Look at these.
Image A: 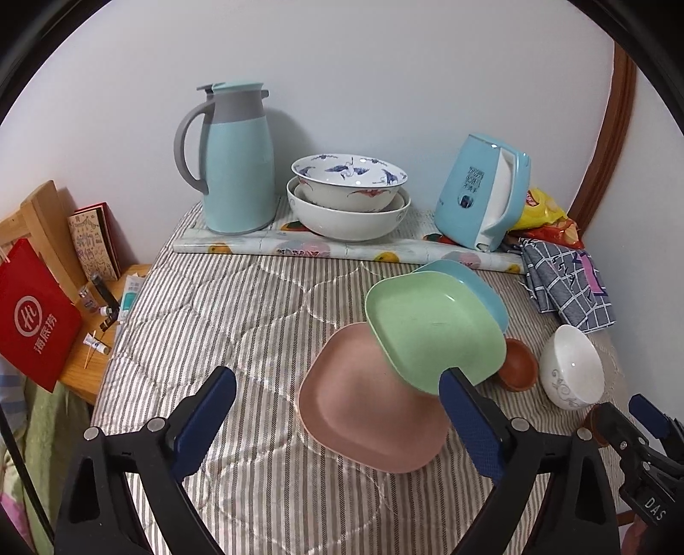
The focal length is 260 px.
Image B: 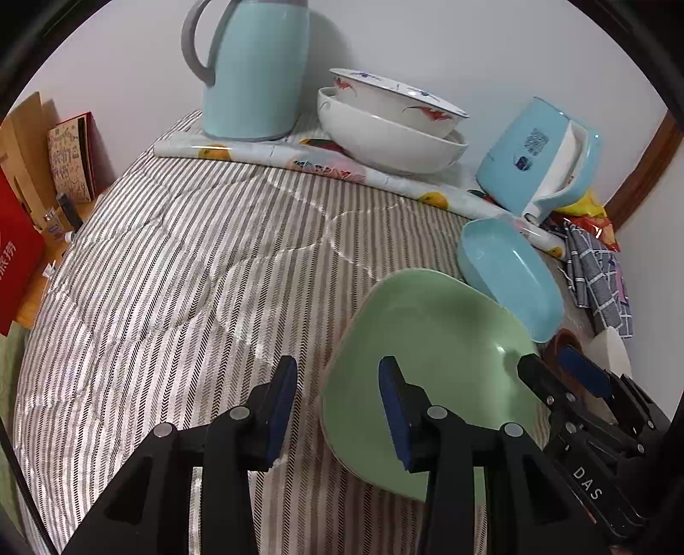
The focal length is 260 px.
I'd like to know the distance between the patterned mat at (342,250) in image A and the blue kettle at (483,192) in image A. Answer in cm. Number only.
25.2
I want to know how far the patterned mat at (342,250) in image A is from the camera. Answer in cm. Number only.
36.7
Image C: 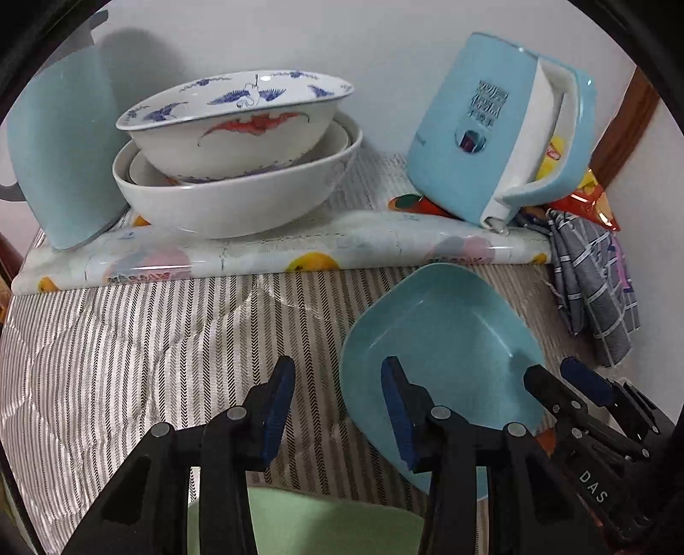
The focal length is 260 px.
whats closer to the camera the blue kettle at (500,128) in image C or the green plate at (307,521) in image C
green plate
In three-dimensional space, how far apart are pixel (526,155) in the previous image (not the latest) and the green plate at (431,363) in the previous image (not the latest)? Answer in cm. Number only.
33.2
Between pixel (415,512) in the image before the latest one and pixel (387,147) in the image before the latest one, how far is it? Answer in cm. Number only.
30.3
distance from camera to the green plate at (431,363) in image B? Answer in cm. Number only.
16.6
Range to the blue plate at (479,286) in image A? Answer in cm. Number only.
34.1
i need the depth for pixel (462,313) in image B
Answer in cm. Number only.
17.5
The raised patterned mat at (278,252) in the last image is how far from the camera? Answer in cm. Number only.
16.8
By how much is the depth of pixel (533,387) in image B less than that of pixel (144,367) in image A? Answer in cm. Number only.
11.4
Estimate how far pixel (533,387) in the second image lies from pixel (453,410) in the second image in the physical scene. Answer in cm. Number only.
5.6
